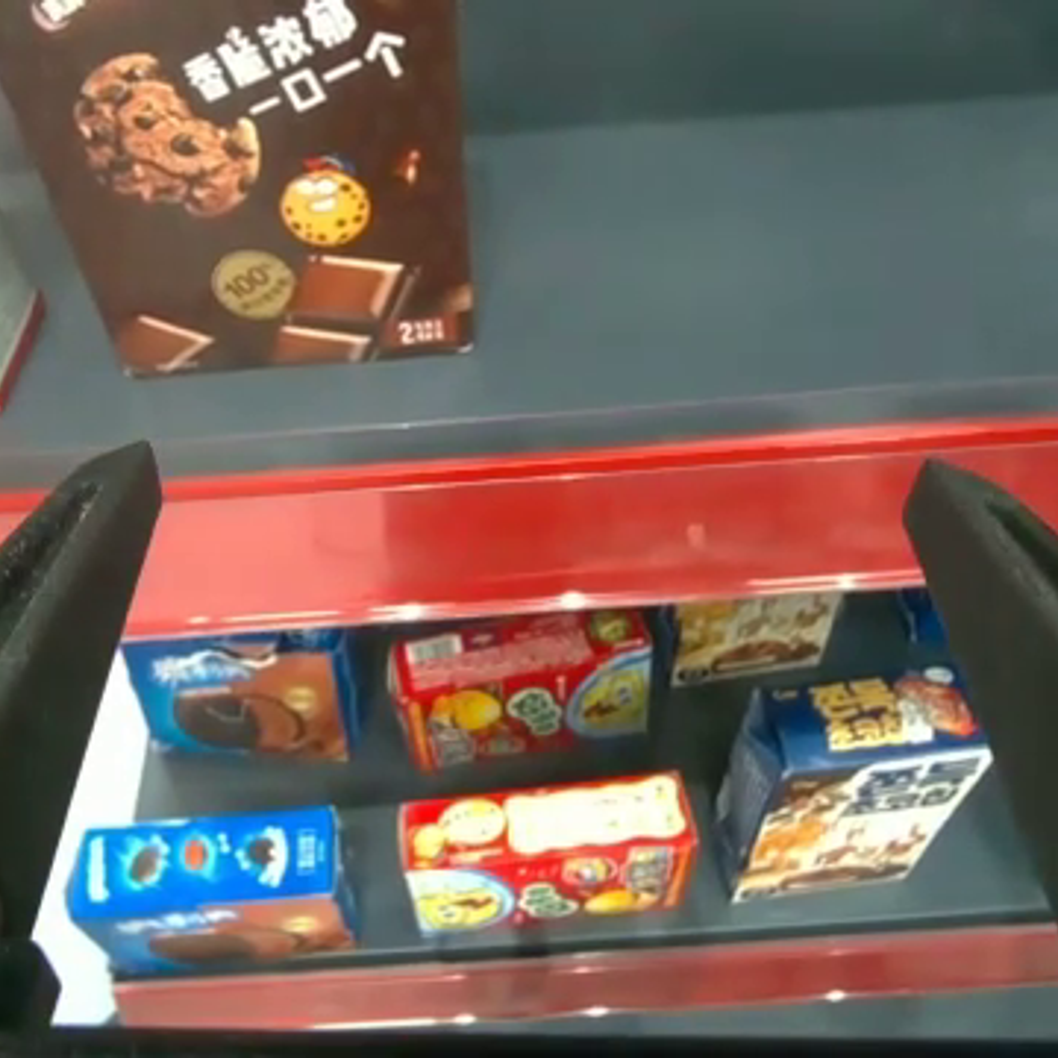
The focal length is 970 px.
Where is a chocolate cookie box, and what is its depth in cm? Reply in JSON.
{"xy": [242, 121], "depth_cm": 18.3}
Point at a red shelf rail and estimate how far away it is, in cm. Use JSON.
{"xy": [459, 539], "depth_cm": 21.7}
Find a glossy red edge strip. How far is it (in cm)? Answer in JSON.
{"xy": [427, 994], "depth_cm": 49.7}
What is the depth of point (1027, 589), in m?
0.100
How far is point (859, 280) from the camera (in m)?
0.246
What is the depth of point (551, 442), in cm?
22.1
